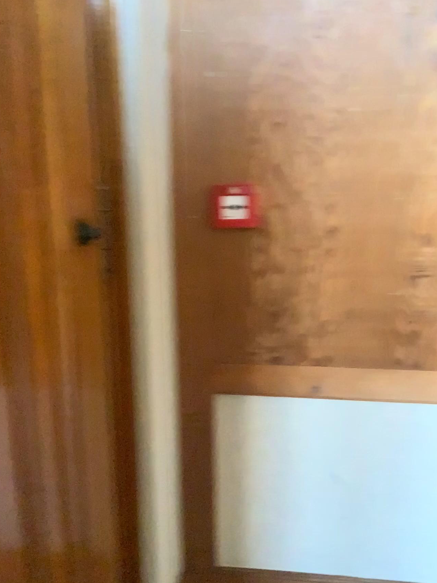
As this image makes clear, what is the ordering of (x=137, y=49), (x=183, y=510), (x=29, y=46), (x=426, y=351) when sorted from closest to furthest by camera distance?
(x=29, y=46), (x=137, y=49), (x=426, y=351), (x=183, y=510)

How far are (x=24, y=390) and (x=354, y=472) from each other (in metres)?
1.24

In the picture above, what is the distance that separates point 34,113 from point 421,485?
1.60 meters

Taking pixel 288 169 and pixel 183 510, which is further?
pixel 183 510

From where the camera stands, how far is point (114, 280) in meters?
1.47

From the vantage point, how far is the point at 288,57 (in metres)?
1.57

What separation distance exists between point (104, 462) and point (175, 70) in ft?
3.71

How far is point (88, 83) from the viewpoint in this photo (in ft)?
4.27

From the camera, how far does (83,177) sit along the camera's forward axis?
4.03 feet

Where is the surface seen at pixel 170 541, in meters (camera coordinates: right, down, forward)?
(-0.16, 0.85, 1.85)

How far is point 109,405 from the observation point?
4.79ft

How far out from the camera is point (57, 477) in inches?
45.0

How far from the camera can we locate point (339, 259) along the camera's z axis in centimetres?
166

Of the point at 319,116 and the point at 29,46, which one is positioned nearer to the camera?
the point at 29,46

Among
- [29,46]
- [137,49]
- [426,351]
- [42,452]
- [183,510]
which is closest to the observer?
[29,46]

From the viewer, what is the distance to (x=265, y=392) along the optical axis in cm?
179

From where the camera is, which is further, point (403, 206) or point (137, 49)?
point (403, 206)

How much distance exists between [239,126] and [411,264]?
2.16 ft

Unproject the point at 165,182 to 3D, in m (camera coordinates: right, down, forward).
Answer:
(-0.15, -0.32, 1.59)

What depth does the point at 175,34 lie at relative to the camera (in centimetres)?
160

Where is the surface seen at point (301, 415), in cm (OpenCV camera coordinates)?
(27, 41, 181)

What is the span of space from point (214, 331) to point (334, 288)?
1.33 ft

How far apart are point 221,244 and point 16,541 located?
101 cm
